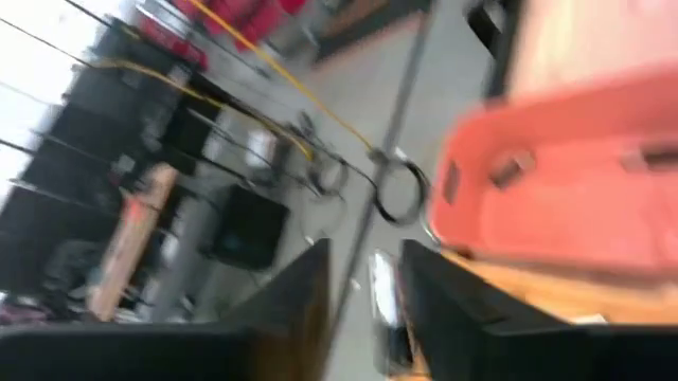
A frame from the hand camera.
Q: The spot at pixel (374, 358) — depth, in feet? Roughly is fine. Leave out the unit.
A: 5
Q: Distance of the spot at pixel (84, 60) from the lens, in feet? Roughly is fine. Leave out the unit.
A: 7
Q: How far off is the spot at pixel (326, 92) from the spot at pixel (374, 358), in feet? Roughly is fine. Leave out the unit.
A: 7
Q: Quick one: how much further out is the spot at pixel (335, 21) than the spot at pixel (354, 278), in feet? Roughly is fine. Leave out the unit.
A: 5
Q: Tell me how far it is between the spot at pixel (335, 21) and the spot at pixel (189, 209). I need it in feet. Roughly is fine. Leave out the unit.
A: 7
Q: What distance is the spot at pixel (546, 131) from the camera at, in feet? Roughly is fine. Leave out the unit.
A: 1
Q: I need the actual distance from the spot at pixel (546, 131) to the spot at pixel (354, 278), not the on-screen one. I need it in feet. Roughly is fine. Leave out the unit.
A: 5
